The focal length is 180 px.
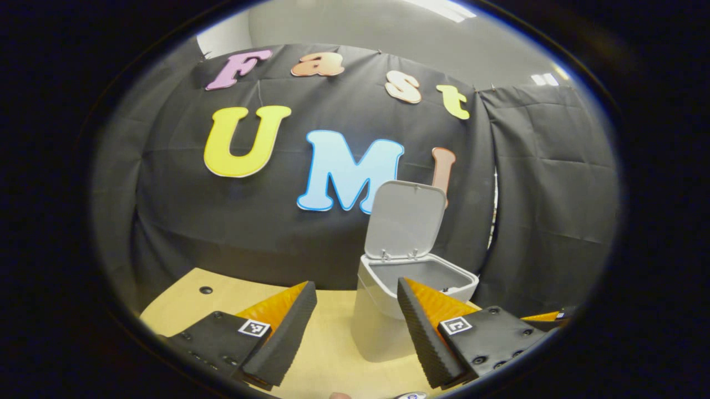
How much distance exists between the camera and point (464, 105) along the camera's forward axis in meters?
0.864

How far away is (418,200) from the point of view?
0.441 m

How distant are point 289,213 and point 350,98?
0.626 m

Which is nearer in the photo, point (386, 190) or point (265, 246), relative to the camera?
point (386, 190)

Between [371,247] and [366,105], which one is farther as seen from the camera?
[366,105]

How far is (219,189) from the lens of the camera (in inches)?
22.31

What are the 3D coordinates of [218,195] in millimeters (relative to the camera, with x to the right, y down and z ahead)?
(-545, -46, 566)

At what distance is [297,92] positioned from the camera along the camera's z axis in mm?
609

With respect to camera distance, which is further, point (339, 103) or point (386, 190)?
point (339, 103)

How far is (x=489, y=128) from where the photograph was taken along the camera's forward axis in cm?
89.0

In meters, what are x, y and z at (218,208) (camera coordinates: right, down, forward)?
(-0.549, 0.015, 0.571)

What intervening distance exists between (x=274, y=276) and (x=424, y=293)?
71.7cm

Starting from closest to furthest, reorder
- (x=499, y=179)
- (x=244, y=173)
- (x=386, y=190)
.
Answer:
1. (x=386, y=190)
2. (x=244, y=173)
3. (x=499, y=179)

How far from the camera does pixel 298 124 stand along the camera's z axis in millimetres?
627

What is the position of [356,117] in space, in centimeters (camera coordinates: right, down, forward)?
(1.6, -43.5, 68.5)

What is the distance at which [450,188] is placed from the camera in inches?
32.08

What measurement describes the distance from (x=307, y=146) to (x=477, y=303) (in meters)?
1.268

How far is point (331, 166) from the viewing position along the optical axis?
2.148 ft

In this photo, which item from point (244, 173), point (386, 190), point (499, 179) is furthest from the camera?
point (499, 179)

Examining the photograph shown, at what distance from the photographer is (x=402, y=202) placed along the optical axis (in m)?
0.429

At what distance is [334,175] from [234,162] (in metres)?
0.413

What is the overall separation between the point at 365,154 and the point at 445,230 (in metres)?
0.584

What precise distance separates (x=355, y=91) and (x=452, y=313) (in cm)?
90.9
